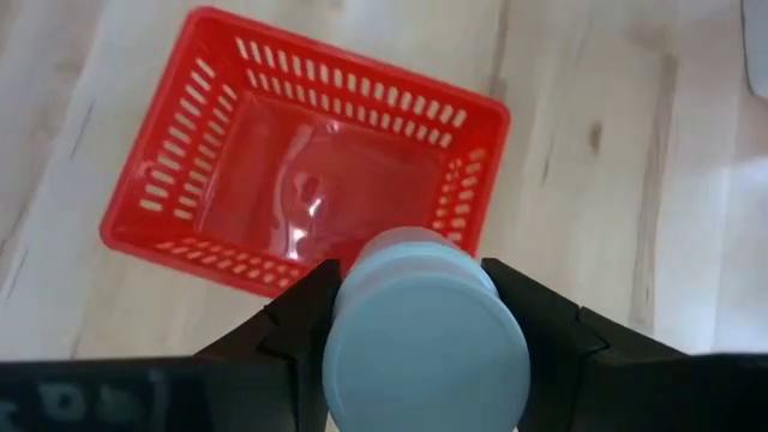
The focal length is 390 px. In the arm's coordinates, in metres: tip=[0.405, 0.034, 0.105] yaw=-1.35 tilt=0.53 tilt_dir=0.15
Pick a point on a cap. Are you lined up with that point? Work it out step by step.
Cap: pixel (427, 342)
Spot straight below the gripper: (419, 280)
Error right in the image ≈ -0.004 m
Error up in the image ≈ -0.010 m
Image right, in the arm's axes = (cos(yaw), sin(yaw)) = (cos(-1.35), sin(-1.35)) = (0.219, -0.976)
Image up, in the arm's axes = (-sin(yaw), cos(yaw)) = (0.976, 0.219)
Move = error right * image right + error up * image up = -0.004 * (0.219, -0.976) + (-0.010) * (0.976, 0.219) = (-0.011, 0.002) m
New position = tip + move = (0.405, 0.034) + (-0.011, 0.002) = (0.394, 0.036) m
Distance to move = sqrt((-0.011)^2 + 0.002^2) = 0.011 m
Lined up (within 0.02 m)? 0.011 < 0.02, so yes
